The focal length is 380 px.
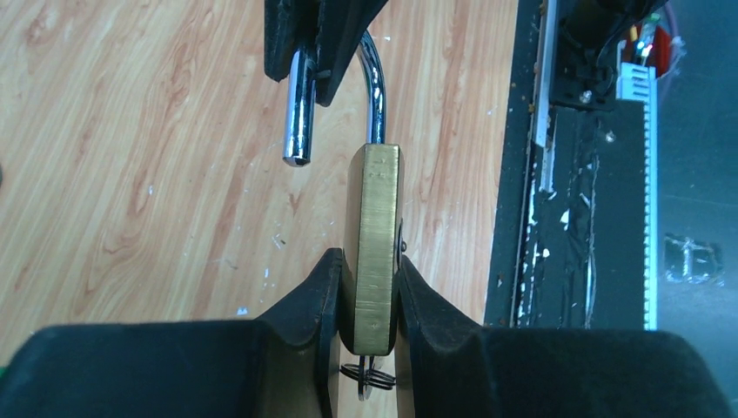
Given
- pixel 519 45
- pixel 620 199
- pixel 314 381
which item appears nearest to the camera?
pixel 314 381

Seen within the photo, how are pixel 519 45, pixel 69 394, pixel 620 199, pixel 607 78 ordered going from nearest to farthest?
1. pixel 69 394
2. pixel 620 199
3. pixel 607 78
4. pixel 519 45

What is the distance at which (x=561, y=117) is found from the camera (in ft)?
1.350

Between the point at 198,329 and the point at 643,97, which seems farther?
the point at 643,97

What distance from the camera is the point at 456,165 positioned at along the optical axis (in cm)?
39.4

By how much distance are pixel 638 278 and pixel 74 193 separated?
571 millimetres

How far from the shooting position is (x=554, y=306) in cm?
35.6

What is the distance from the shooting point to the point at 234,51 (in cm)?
43.0

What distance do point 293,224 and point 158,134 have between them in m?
0.181

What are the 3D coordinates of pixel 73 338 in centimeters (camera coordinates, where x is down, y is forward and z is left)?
(1.2, 3.7, 3.0)

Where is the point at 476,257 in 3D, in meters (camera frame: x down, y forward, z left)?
(0.044, 0.368, -0.099)

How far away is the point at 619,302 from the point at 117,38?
2.005ft

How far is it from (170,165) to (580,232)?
0.427 m

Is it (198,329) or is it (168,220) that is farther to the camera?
(168,220)

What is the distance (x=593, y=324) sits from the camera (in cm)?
34.8

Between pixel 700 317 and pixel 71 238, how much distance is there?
61.3 cm

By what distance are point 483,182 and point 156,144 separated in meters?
0.348

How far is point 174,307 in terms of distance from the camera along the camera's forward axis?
1.154ft

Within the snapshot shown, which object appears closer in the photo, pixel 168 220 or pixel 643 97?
pixel 168 220

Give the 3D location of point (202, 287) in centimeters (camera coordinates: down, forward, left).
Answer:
(7.2, 35.7, 16.5)

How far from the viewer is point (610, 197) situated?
1.258 feet

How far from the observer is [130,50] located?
429 millimetres

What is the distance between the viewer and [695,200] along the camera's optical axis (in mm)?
383
